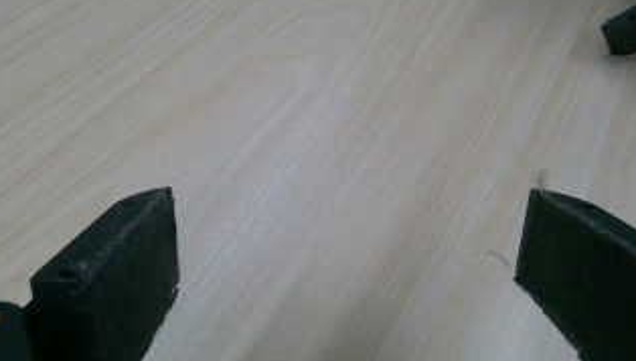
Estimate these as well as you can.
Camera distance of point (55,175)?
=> Depth: 163 mm.
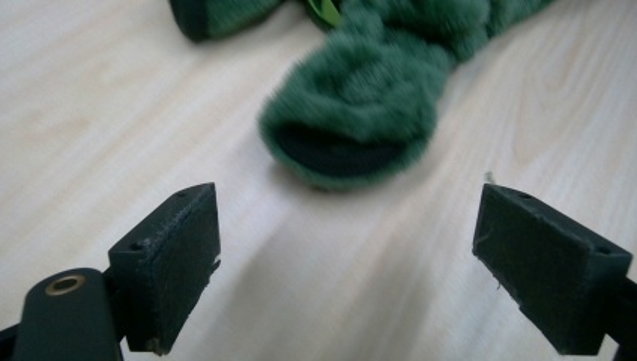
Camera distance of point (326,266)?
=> Depth: 121 mm.
